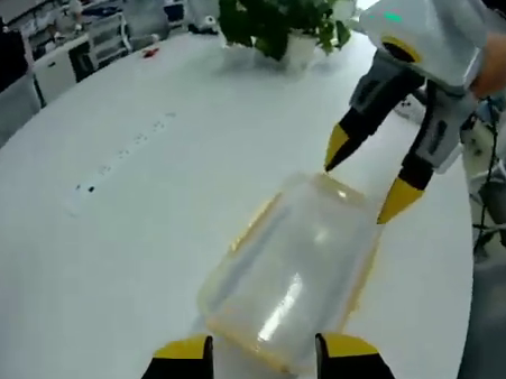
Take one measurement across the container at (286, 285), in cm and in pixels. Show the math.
Actual size ≈ 15.2 cm
Opposite edges: (242, 235), (356, 306)
Size in pixels = √((356 − 242)² + (306 − 235)²) = 134 px
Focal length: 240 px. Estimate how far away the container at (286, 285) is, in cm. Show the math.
Distance from the camera = focal length × actual size / size in pixels = 240 × 15.2 / 134 = 27.2 cm
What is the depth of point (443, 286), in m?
0.26
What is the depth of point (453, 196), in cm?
35.6
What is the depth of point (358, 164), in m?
0.36
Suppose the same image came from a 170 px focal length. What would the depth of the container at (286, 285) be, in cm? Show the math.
Distance from the camera = focal length × actual size / size in pixels = 170 × 15.2 / 134 = 19.3 cm
